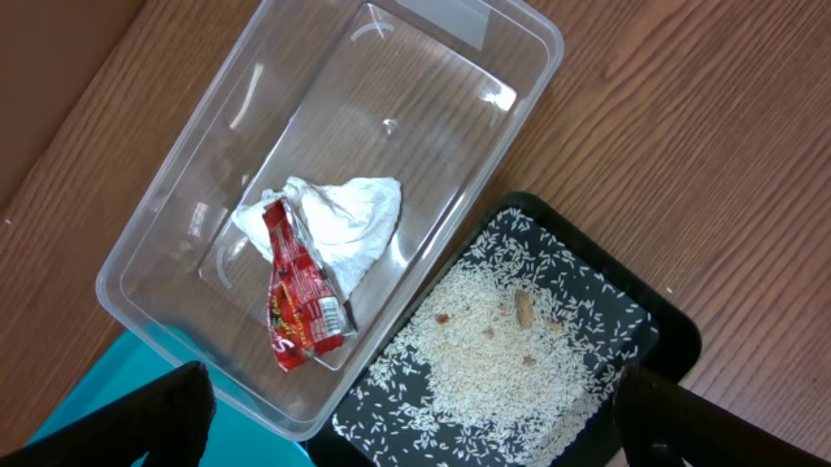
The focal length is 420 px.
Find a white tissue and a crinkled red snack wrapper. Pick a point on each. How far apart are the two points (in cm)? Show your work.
White tissue: pixel (347, 213), depth ≈ 34.7 cm
Crinkled red snack wrapper: pixel (307, 317), depth ≈ 34.2 cm
Offset across the image ≈ 9.0 cm
Depth offset = 34.7 − 34.2 = 0.5 cm
Straight-line distance = √(offset across the image² + depth offset²) = √(9.0² + 0.5²) = 9.0 cm
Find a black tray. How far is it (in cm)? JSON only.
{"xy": [670, 357], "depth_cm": 32.2}
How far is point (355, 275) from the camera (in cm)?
35.7
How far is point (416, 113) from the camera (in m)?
0.365
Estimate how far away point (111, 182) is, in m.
0.393
